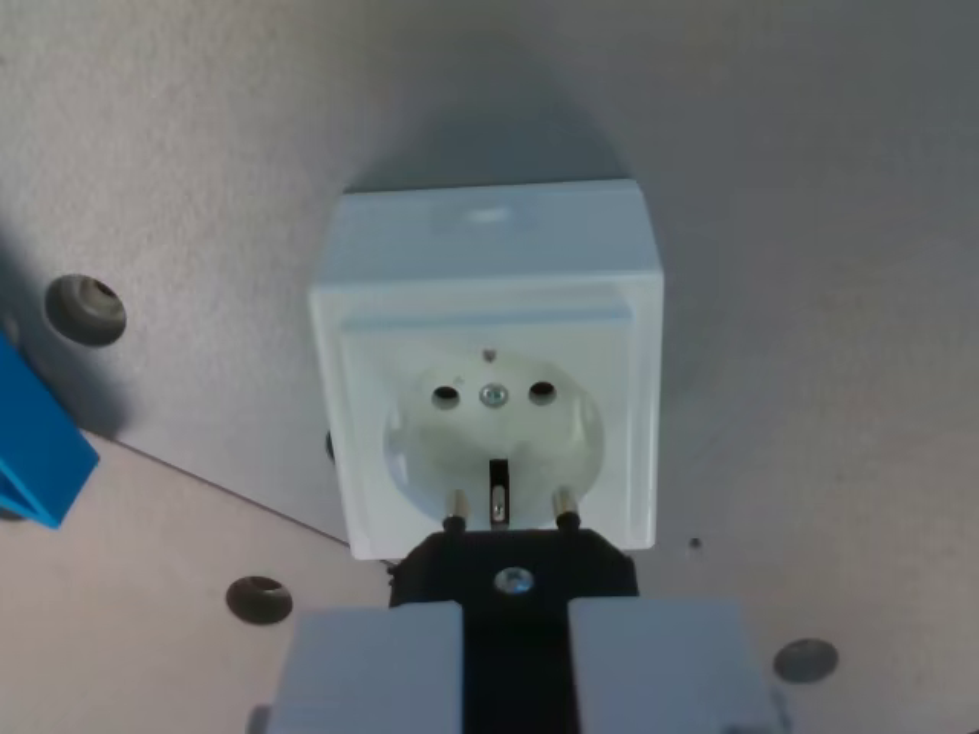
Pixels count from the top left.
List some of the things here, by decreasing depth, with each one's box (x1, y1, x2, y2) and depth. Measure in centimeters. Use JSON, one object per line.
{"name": "blue plastic block", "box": [0, 335, 98, 528], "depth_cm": 20.3}
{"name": "white power socket", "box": [311, 180, 664, 558], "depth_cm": 15.9}

